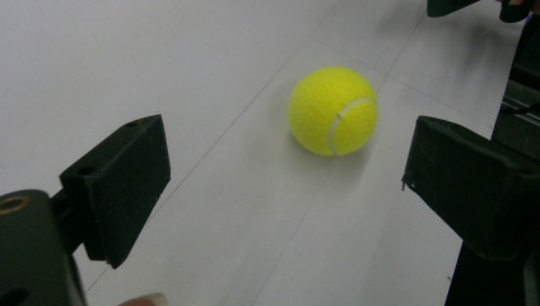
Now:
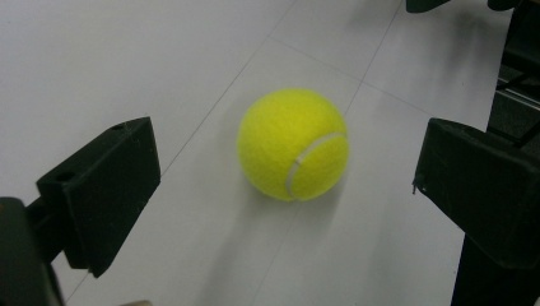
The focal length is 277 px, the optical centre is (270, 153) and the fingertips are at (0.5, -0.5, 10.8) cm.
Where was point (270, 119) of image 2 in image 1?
[319, 84]
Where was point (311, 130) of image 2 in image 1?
[350, 93]
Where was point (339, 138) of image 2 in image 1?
[371, 102]
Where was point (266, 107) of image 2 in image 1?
[316, 77]
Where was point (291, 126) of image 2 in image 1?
[335, 89]
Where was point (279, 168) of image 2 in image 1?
[325, 121]
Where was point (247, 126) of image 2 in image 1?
[300, 91]
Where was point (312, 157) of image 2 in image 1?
[351, 112]
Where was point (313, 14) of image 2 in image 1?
[347, 21]
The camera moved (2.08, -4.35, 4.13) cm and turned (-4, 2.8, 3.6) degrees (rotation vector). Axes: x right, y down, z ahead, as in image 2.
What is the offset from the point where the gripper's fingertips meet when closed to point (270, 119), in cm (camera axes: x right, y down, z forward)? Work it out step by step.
Same point in image 1: (319, 84)
Lens distortion: small
With the camera's turn undone = (319, 84) rotated by (4, -2.8, -3.6) degrees = (301, 61)
Disparity in y = 61 - 119 = -58 px
Pixels from centre = 61 - 153 = -92 px
Depth = (focal length * move down - pixels from centre * move ahead) / disparity = (277 * (-4.35) - (-92) * 4.13) / (-58) = (-1204.95 - (-379.96)) / (-58) = -824.99 / (-58) = 14.2 cm
Right of the camera = (x - centre x) * depth / focal length = (270 - 270) * 14.2 / 277 = 0.0 cm
Down from the camera = (y - centre y) * depth / focal length = (119 - 153) * 14.2 / 277 = -1.7 cm
Offset = (right, down, depth) - fingertips = (0.0, -1.7, 14.2) - (0.5, -0.5, 10.8) = (-0.5, -1.2, 3.4) cm
Would closing now pinch that exact spot? no
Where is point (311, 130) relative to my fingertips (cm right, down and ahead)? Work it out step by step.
Same point in image 1: (350, 93)
Lens distortion: small
With the camera's turn undone = (350, 93) rotated by (4, -2.8, -3.6) degrees = (332, 69)
Disparity in y = 69 - 130 = -61 px
Pixels from centre = 69 - 153 = -84 px
Depth = (focal length * move down - pixels from centre * move ahead) / disparity = (277 * (-4.35) - (-84) * 4.13) / (-61) = (-1204.95 - (-346.92)) / (-61) = -858.03 / (-61) = 14.1 cm
Right of the camera = (x - centre x) * depth / focal length = (311 - 270) * 14.1 / 277 = 2.1 cm
Down from the camera = (y - centre y) * depth / focal length = (130 - 153) * 14.1 / 277 = -1.2 cm
Offset = (right, down, depth) - fingertips = (2.1, -1.2, 14.1) - (0.5, -0.5, 10.8) = (1.6, -0.7, 3.3) cm
Would closing now pinch that exact spot? no
